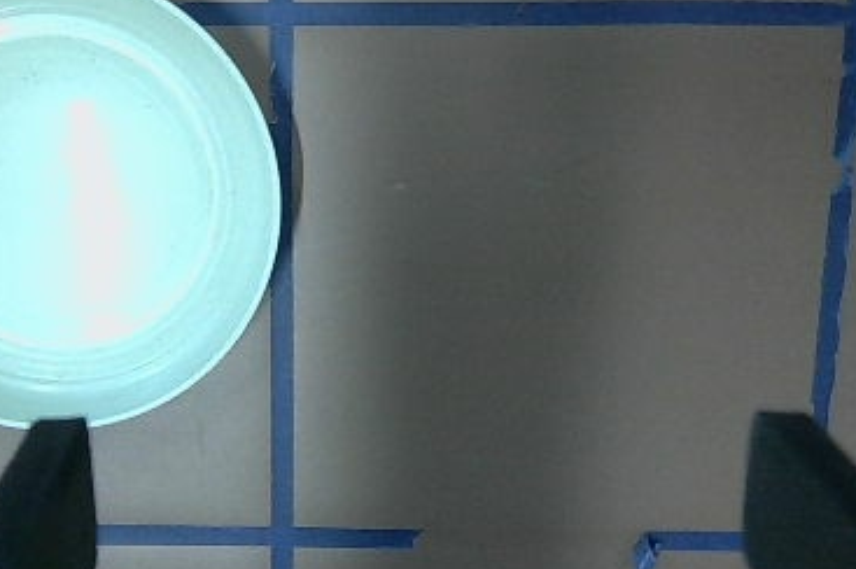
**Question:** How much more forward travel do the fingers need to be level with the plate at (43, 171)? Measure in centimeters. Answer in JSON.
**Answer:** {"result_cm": 30.7}

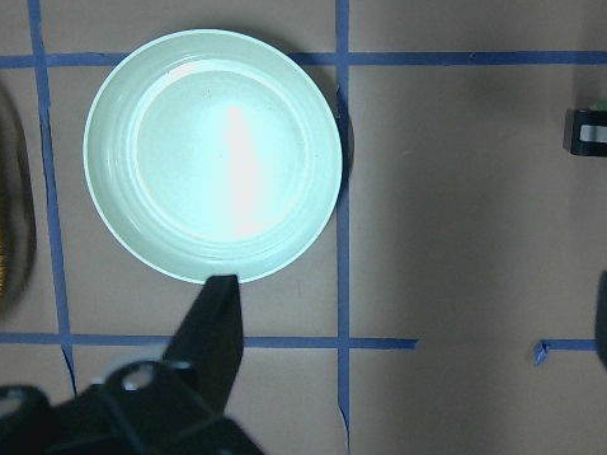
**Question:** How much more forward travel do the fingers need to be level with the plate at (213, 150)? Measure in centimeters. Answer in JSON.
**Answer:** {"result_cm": 30.7}

